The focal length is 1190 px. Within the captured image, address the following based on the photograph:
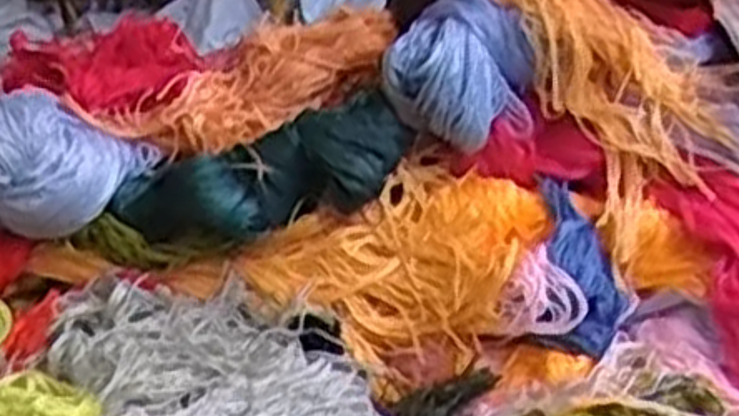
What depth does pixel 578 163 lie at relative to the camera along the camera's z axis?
790 millimetres

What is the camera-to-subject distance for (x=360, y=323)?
76.8 centimetres

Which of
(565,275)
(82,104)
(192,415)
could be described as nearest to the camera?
(192,415)

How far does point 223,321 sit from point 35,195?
146 mm

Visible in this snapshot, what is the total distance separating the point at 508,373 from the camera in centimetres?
75.1

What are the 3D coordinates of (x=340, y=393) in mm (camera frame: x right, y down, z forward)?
(-17, 110, 702)

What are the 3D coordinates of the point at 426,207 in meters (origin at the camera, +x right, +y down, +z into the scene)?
(0.038, -0.001, 0.793)

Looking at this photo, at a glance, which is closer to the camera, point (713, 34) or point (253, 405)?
point (253, 405)

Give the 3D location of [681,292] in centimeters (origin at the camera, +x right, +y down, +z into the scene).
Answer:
(19.4, 5.2, 74.1)

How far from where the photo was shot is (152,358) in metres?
0.674

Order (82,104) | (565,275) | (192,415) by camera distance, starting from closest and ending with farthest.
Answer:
1. (192,415)
2. (565,275)
3. (82,104)

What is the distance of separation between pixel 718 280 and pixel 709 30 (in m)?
0.178

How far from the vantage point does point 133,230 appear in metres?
0.792

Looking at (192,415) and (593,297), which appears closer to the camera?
(192,415)

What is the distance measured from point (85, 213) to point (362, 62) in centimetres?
21.7

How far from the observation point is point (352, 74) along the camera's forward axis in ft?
2.762

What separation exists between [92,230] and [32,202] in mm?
54

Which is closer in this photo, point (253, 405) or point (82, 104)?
point (253, 405)

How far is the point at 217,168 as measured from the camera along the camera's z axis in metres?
0.744

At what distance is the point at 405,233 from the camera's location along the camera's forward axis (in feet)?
2.548

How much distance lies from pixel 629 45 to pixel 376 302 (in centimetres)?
23.7

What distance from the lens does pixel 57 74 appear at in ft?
2.681

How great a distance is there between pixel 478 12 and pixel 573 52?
6.7 cm
